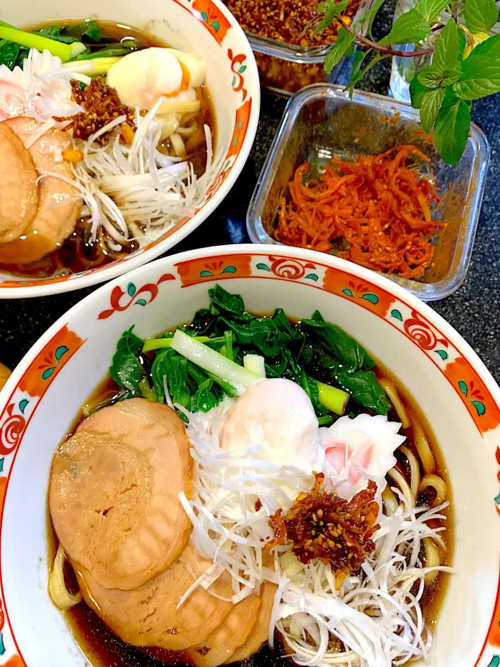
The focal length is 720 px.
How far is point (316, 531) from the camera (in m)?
0.29
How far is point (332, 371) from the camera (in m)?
0.34
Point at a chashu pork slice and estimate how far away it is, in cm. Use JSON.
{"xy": [123, 493], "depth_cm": 30.9}
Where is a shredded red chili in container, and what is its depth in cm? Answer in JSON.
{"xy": [364, 212], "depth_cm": 40.6}
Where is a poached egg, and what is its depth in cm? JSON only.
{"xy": [274, 424], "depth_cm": 30.5}
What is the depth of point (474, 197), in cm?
39.2
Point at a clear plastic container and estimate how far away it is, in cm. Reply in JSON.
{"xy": [375, 134], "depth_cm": 41.9}
